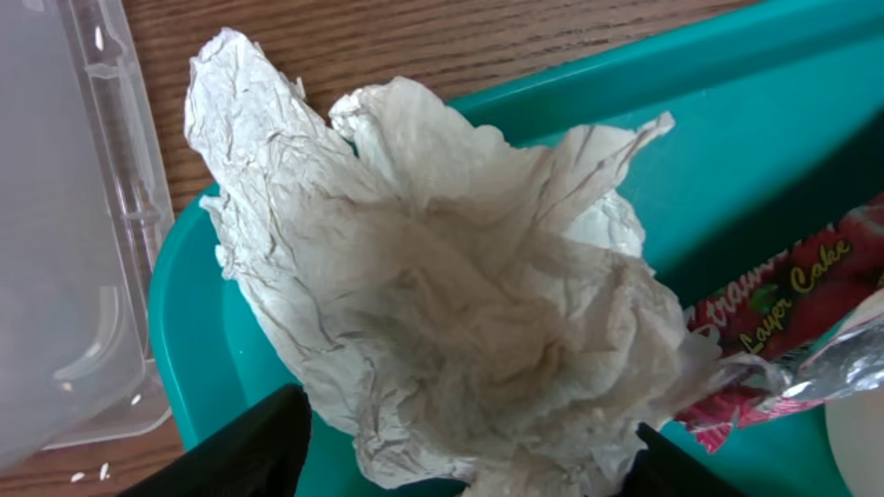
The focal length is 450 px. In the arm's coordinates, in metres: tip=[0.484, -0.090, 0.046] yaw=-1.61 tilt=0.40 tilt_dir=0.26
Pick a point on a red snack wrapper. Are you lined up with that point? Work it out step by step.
Red snack wrapper: at (768, 315)
Where the gripper would land: (438, 408)
Gap right in the picture ≈ 0.077 m
Gap up in the picture ≈ 0.018 m
Picture right, in the arm's axes = (cos(yaw), sin(yaw)) = (cos(-1.61), sin(-1.61)) = (-0.039, -0.999)
Picture up, in the arm's axes = (-sin(yaw), cos(yaw)) = (0.999, -0.039)
Move = gap right · picture right + gap up · picture up = 0.077 · (-0.039, -0.999) + 0.018 · (0.999, -0.039) = (0.015, -0.078) m
New position = tip + move = (0.484, -0.090) + (0.015, -0.078) = (0.499, -0.168) m
Length of the move = √(0.015² + (-0.078)²) = 0.079 m
Lined up (within 0.02 m)? 0.079 ≥ 0.02, so no
